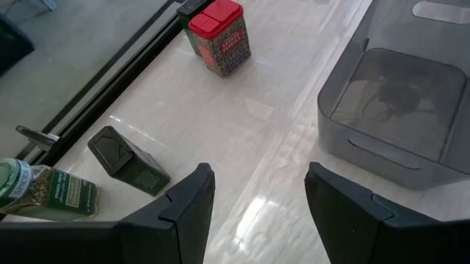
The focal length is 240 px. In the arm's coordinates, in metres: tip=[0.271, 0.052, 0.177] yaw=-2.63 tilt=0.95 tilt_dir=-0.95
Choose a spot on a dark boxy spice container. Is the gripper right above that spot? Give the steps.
Dark boxy spice container: pixel (129, 164)
Going straight down, the gripper lands at: (269, 240)
Offset right in the picture ≈ -0.128 m
Offset up in the picture ≈ 0.057 m
Picture right, in the arm's axes = (cos(yaw), sin(yaw)) = (cos(-2.63), sin(-2.63)) = (-0.872, -0.490)
Picture up, in the arm's axes = (-sin(yaw), cos(yaw)) = (0.490, -0.872)
Move = offset right * picture right + offset up * picture up = -0.128 * (-0.872, -0.490) + 0.057 * (0.490, -0.872) = (0.140, 0.013) m
New position = tip + move = (0.271, 0.052) + (0.140, 0.013) = (0.411, 0.065) m
Distance to move = sqrt(0.140^2 + 0.013^2) = 0.141 m
Lined up (within 0.02 m)? 0.141 >= 0.02, so no
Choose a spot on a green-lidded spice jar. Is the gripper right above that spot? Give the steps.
Green-lidded spice jar: pixel (46, 194)
Going straight down, the gripper lands at: (269, 240)
Offset right in the picture ≈ -0.218 m
Offset up in the picture ≈ 0.034 m
Picture right, in the arm's axes = (cos(yaw), sin(yaw)) = (cos(-2.63), sin(-2.63)) = (-0.872, -0.490)
Picture up, in the arm's axes = (-sin(yaw), cos(yaw)) = (0.490, -0.872)
Move = offset right * picture right + offset up * picture up = -0.218 * (-0.872, -0.490) + 0.034 * (0.490, -0.872) = (0.207, 0.077) m
New position = tip + move = (0.271, 0.052) + (0.207, 0.077) = (0.478, 0.129) m
Distance to move = sqrt(0.207^2 + 0.077^2) = 0.221 m
Lined up (within 0.02 m)? 0.221 >= 0.02, so no
